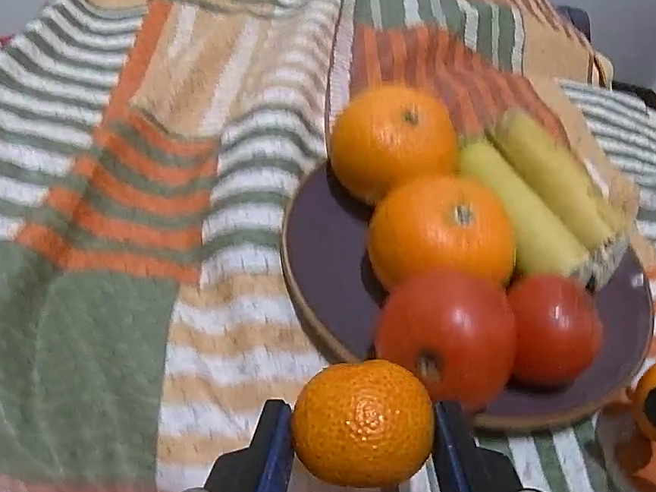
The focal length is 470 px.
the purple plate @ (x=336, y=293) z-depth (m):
0.196
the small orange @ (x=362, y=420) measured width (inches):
1.3
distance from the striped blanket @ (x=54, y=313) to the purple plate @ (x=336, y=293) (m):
0.126
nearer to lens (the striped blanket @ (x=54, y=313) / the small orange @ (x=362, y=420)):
small orange
